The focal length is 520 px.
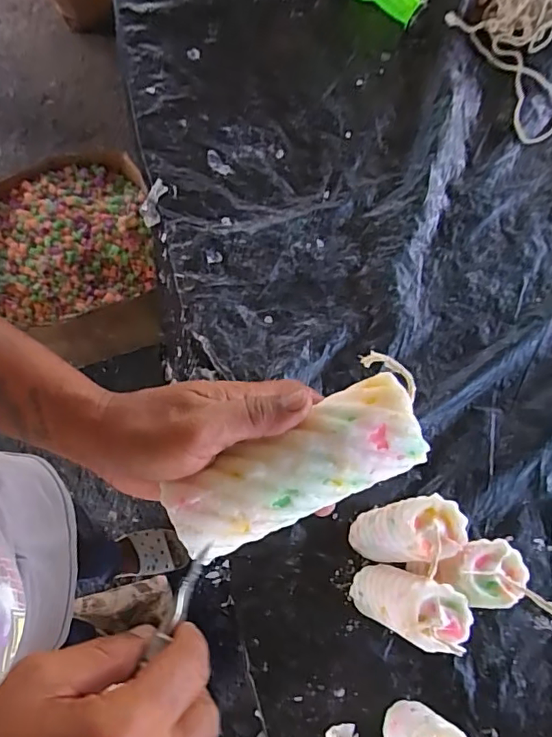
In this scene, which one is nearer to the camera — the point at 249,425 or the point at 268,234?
the point at 249,425

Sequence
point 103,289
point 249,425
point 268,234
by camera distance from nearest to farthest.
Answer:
point 249,425
point 268,234
point 103,289

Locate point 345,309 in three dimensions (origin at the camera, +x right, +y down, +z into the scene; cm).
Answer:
(7.3, -5.8, 62.7)

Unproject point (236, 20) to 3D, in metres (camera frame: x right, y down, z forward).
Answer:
(-0.060, -0.430, 0.772)

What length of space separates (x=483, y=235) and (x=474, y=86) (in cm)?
20.3

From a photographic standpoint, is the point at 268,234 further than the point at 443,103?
No

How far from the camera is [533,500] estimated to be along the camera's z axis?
56.3 centimetres

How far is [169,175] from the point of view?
26.37 inches

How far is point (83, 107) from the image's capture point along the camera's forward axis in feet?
5.24

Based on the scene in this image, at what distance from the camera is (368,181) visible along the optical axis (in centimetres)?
69.2

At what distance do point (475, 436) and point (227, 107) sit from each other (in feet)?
1.64

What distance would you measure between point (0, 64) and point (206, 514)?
182.3 cm

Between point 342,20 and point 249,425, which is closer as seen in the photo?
point 249,425

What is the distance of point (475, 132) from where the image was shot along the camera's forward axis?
0.74m

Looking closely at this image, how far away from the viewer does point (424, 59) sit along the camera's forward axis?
77.2 centimetres

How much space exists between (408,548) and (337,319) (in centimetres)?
28.9

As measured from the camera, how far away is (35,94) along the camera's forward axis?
161.8 centimetres

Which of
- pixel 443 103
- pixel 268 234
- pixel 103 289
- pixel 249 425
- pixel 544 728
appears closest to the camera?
pixel 249 425

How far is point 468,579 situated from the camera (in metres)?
0.40

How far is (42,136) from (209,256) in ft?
3.95

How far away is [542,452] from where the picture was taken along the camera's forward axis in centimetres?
56.6

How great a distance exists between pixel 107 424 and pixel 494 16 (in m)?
0.78

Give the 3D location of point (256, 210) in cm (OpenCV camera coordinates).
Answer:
(-2.9, -17.6, 66.8)
